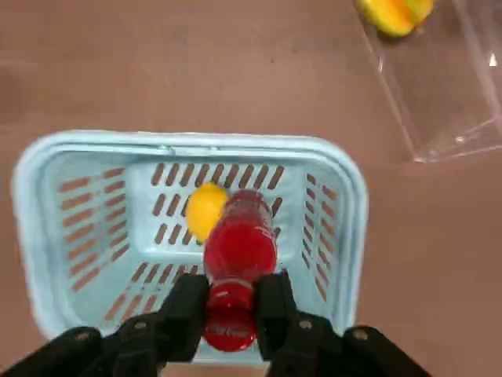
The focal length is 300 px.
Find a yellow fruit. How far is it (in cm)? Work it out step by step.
Location: (205, 210)
Edge pixels: (189, 231), (218, 186)
Size in the image = √((218 - 189)² + (231 - 186)²) = 54 px
Real size ≈ 7.5 cm
Depth = focal length · real size / size in the image = 300 · 7.5 / 54 = 41.7 cm
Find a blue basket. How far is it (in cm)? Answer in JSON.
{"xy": [180, 142], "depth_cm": 26.3}
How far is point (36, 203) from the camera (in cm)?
28.2
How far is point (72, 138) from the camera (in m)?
0.263
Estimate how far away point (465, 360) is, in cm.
51.3
